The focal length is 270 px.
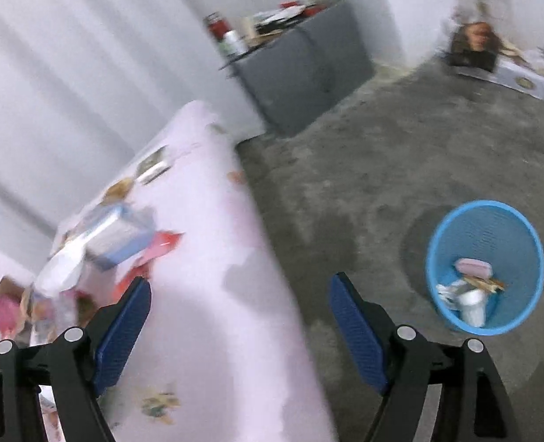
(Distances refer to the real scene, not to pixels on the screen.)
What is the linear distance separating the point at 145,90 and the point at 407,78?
3.611 ft

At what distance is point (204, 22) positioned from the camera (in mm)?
812

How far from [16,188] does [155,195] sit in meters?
1.000

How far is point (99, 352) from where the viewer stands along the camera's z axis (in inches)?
2.45

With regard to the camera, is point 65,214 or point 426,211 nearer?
point 426,211

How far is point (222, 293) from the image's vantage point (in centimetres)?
26.5

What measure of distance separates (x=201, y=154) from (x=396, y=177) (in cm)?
60.8

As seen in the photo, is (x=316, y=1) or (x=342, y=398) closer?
(x=342, y=398)

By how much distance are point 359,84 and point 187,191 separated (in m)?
1.028

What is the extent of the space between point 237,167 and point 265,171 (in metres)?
0.591

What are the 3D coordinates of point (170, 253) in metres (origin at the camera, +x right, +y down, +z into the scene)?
(-0.131, 0.043, 0.336)

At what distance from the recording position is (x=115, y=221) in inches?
12.90

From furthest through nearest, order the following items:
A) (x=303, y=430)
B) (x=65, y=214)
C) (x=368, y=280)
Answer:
(x=65, y=214)
(x=368, y=280)
(x=303, y=430)

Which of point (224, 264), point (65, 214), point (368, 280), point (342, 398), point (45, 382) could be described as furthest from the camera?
point (65, 214)

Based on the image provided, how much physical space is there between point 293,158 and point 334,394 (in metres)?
0.826

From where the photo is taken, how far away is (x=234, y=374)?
208 millimetres

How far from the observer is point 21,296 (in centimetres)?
92.2

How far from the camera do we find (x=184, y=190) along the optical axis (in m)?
0.404

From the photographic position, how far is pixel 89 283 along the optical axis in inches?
14.19

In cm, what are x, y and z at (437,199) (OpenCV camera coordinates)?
(47.9, -5.6, 67.6)

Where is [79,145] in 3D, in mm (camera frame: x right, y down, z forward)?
(-768, -301, 861)

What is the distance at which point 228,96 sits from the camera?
1.034 metres

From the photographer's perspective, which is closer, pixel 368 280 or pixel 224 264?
pixel 224 264
